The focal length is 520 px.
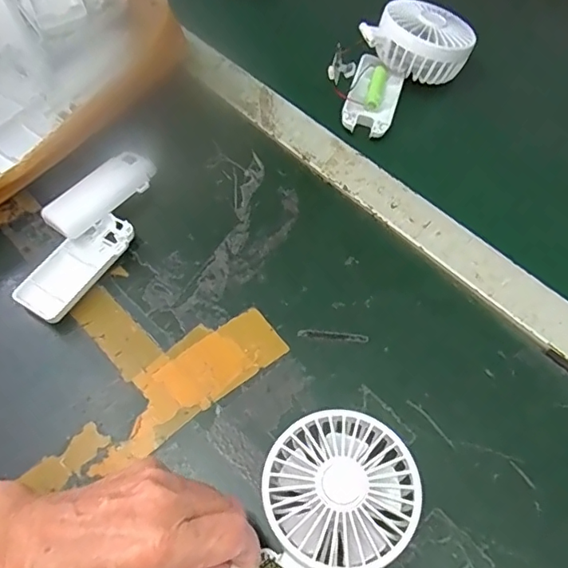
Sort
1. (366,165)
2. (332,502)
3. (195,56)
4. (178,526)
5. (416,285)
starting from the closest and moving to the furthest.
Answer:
(178,526)
(332,502)
(416,285)
(366,165)
(195,56)

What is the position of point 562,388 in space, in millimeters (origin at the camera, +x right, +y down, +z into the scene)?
(195, 73, 360)

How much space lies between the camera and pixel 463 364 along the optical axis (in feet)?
1.22

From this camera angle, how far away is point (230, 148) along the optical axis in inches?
18.18

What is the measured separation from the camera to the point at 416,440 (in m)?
0.35

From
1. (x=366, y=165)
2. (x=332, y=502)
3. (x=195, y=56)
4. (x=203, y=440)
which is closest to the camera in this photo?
(x=332, y=502)

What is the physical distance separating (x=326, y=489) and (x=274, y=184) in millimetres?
258

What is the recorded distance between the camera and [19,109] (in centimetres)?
45.0

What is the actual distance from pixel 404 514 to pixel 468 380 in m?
0.12

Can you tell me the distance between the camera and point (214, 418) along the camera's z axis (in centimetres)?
35.4

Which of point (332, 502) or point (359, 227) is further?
point (359, 227)

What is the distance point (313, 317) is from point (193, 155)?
7.12 inches

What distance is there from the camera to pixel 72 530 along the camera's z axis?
0.24 m

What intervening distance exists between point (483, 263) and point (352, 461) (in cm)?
19.4

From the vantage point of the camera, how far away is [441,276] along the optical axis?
401 millimetres

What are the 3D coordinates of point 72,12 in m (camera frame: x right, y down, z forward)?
(-0.197, -0.253, 0.489)

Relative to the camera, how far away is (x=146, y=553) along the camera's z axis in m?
0.23

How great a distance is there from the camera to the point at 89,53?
0.48 metres

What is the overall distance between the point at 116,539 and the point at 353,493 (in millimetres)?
125

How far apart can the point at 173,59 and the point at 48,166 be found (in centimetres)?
15.5

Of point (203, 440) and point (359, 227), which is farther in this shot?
point (359, 227)

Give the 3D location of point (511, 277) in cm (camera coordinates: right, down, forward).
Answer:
(17.2, -0.5, 39.1)

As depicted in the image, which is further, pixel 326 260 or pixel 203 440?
pixel 326 260
